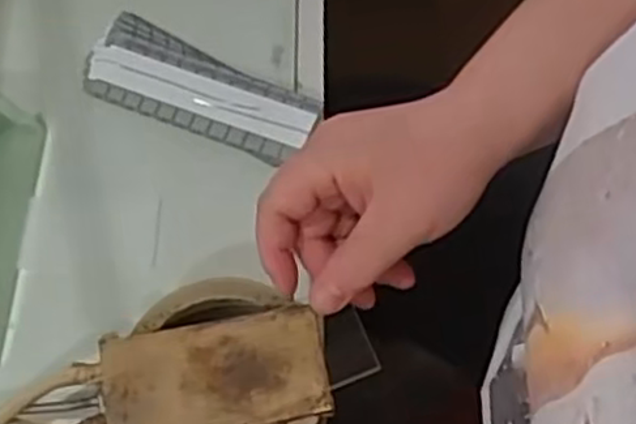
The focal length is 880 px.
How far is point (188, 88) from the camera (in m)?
0.48
